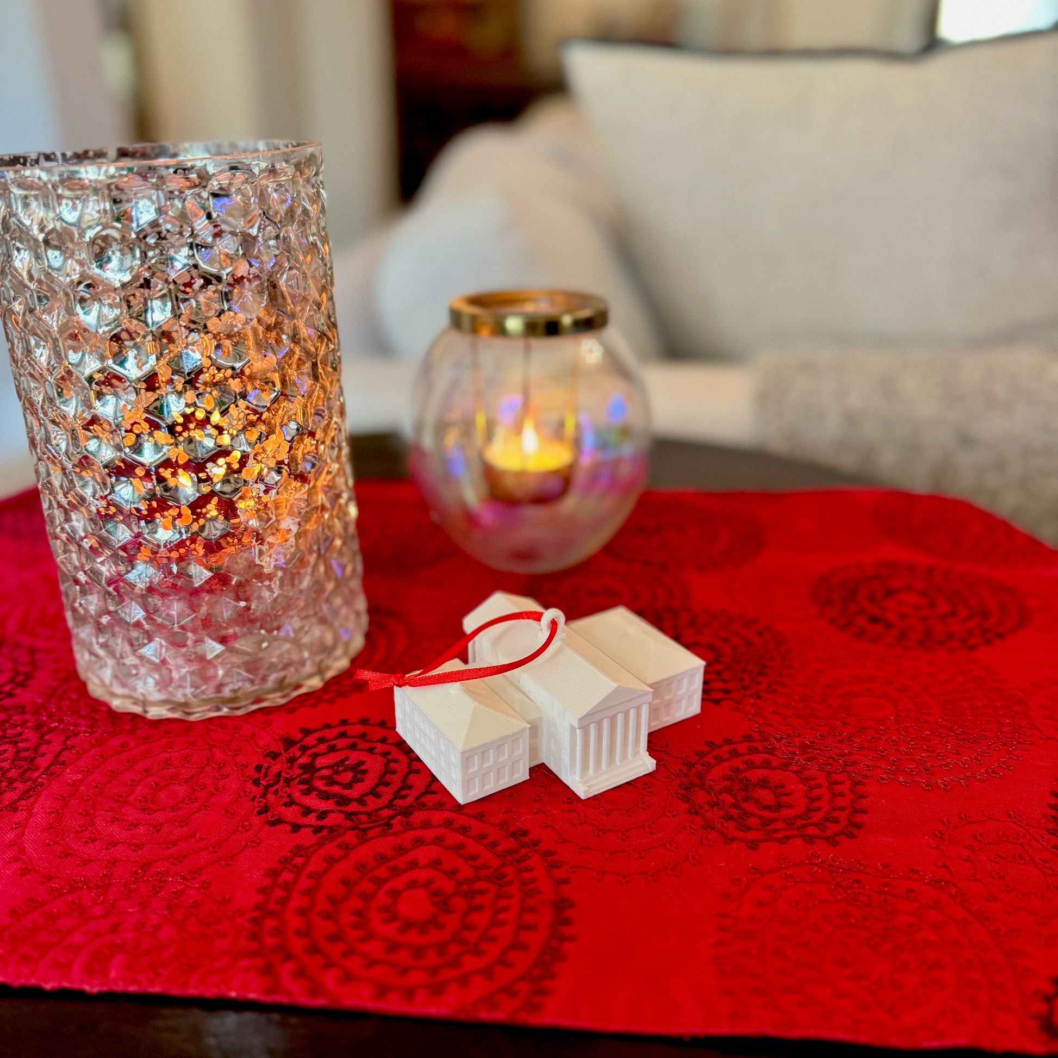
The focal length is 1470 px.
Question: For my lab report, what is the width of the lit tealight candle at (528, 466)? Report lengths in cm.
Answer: 3.7 centimeters.

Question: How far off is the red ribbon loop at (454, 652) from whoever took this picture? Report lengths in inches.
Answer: 19.3 inches.

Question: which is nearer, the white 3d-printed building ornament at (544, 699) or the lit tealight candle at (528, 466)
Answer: The white 3d-printed building ornament.

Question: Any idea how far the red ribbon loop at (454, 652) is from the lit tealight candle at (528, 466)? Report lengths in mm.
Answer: 145 millimeters.

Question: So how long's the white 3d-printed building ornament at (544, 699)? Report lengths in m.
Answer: 0.097 meters.

